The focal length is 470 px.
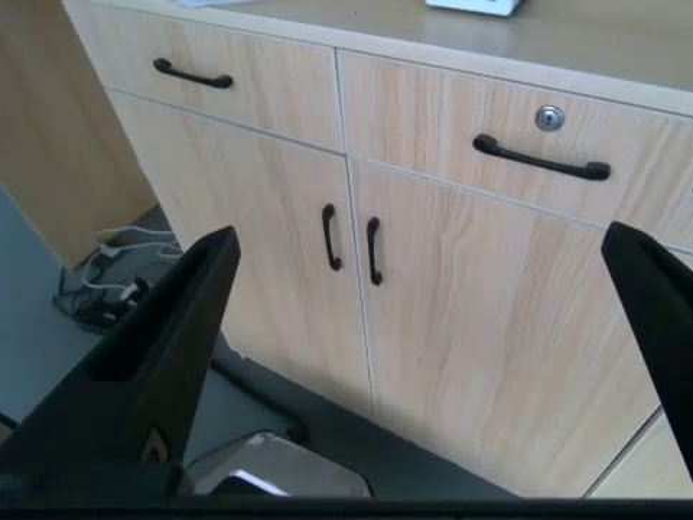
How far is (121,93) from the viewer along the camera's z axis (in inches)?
29.46

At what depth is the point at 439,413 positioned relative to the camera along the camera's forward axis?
0.934 meters

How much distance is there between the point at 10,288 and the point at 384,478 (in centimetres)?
137.4

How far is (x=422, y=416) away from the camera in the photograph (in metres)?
0.984

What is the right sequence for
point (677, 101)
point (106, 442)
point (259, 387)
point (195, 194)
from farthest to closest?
point (259, 387) → point (195, 194) → point (677, 101) → point (106, 442)

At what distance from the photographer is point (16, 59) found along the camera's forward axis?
1336 millimetres

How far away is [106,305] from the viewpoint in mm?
1550

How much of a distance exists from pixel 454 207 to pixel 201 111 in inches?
14.98

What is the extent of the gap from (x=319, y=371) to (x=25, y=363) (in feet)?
3.095

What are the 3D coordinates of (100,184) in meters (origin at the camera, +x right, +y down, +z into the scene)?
(-0.826, -0.256, 1.666)

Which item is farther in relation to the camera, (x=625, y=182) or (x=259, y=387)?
(x=259, y=387)

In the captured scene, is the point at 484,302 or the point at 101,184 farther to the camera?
the point at 101,184

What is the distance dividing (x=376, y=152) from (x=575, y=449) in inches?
24.07

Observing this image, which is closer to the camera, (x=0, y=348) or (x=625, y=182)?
(x=625, y=182)

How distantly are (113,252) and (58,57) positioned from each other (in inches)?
25.05

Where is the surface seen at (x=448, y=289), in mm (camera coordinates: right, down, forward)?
(144, 43, 655)

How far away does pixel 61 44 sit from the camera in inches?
55.19

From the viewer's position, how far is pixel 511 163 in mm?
465

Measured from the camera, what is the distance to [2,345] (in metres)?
1.492

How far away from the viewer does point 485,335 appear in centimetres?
68.2

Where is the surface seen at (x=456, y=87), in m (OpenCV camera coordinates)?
(0.106, -0.165, 0.443)

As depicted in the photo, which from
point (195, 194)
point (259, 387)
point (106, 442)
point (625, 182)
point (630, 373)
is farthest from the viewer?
point (259, 387)

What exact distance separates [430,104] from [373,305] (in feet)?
1.295
